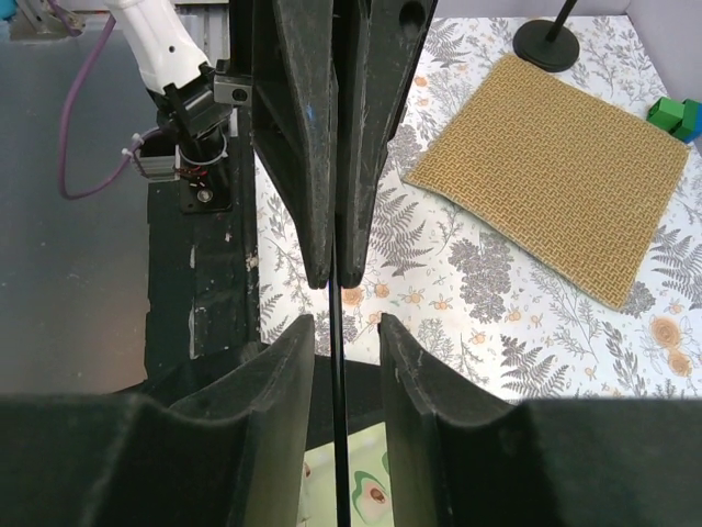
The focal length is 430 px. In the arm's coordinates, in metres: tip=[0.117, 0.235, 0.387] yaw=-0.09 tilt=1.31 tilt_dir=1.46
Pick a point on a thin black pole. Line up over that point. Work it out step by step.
Thin black pole: at (335, 290)
Going straight down, the gripper lands at: (327, 423)
Gap right in the picture ≈ -0.005 m
Gap up in the picture ≈ 0.005 m
Picture right, in the arm's axes = (cos(yaw), sin(yaw)) = (cos(-0.09), sin(-0.09)) = (0.996, -0.090)
Picture up, in the arm's axes = (-sin(yaw), cos(yaw)) = (0.090, 0.996)
Move = gap right · picture right + gap up · picture up = -0.005 · (0.996, -0.090) + 0.005 · (0.090, 0.996) = (-0.005, 0.005) m
Target = tip + move = (0.117, 0.235) + (-0.005, 0.005) = (0.112, 0.240) m
Distance to move = √((-0.005)² + 0.005²) = 0.007 m
Lined up before the move (within 0.02 m)? 0.007 < 0.02, so yes
